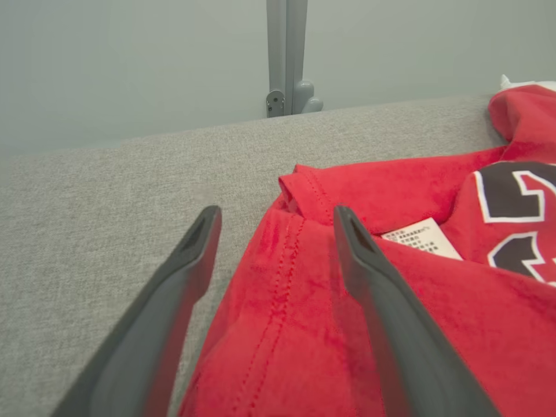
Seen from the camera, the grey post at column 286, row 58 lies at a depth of 0.495m.
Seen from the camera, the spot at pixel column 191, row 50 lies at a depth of 0.436m.
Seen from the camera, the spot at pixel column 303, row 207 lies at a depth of 0.135m.
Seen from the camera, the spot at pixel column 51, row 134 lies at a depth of 0.471m.
